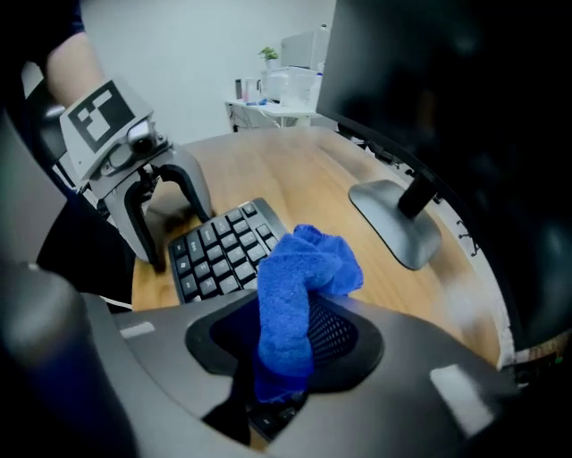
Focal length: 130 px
Operator: How much distance lies between the blue cloth at (308,268) and the spot at pixel (274,232), point to point? Answer in m. Answer in JSON.
Robot: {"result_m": 0.072}
Operator: Which is nearer to us in this shot, the spot at pixel (337,340) or the spot at pixel (274,232)? Answer in JSON.
Robot: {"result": "spot at pixel (337,340)"}
Operator: Can you tell me whether the blue cloth at (308,268) or the spot at pixel (390,150) is closer to the camera? Answer in JSON.
Robot: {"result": "blue cloth at (308,268)"}
Operator: Distance of the spot at pixel (244,231) relative to the spot at pixel (342,309)? Answer in m. Answer in JSON.
Robot: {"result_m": 0.122}
